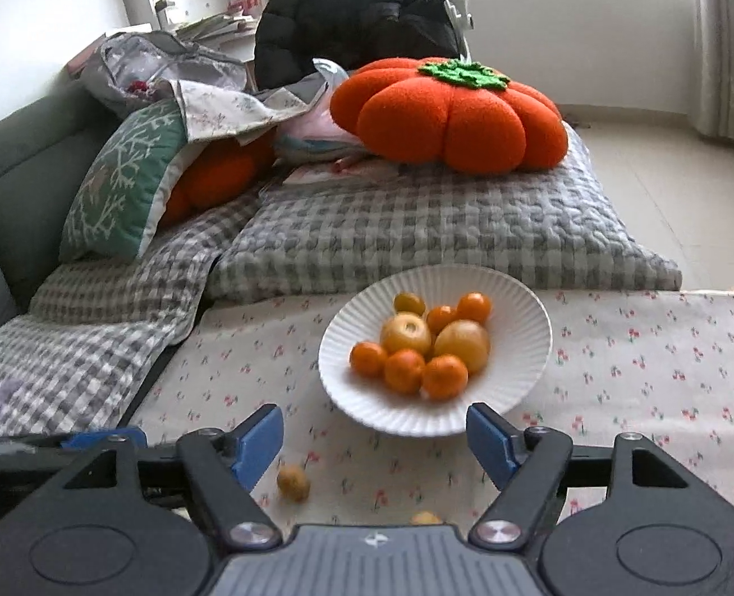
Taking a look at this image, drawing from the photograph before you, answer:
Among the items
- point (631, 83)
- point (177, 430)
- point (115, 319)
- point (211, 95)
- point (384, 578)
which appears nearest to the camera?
point (384, 578)

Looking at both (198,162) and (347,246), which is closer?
(347,246)

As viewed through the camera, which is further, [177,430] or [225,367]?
[225,367]

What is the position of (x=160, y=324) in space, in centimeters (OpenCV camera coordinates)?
(-27.7, 3.3, 51.2)

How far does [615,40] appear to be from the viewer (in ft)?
5.317

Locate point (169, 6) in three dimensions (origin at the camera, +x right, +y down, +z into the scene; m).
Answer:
(-0.763, -1.134, 1.184)

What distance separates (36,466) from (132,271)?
1.943 ft

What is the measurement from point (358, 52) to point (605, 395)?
3.662 feet

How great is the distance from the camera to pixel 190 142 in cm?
60.8

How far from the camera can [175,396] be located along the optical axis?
44.8 centimetres

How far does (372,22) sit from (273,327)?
974mm

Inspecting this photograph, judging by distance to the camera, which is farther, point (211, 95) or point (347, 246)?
point (211, 95)

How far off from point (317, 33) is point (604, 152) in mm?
1349

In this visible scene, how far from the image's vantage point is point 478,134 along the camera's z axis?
1.614 ft

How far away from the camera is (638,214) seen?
1.169 meters

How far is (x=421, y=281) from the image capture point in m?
0.451

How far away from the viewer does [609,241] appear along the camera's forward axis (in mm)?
421

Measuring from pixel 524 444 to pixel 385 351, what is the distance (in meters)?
0.285

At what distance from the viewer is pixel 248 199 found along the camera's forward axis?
0.728 meters

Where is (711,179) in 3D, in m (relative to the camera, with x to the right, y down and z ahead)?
(1.452, -0.522, 1.265)

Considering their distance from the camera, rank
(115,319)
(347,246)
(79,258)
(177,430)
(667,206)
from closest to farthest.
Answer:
(177,430), (347,246), (115,319), (79,258), (667,206)

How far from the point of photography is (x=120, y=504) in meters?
0.056

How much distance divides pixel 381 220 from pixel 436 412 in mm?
274
